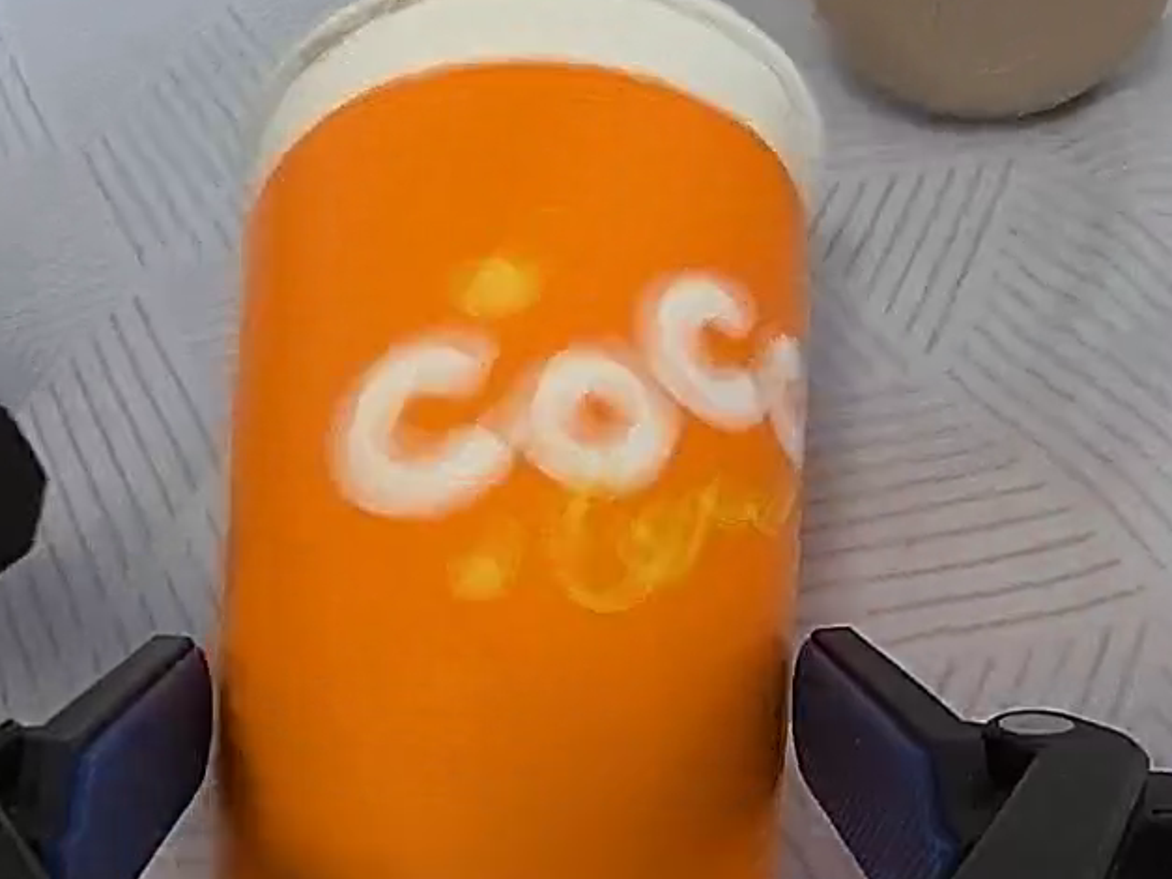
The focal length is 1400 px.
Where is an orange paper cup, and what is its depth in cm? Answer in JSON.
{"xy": [518, 505], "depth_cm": 13.4}
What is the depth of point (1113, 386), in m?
0.220
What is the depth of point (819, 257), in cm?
25.3
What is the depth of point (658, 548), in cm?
13.4
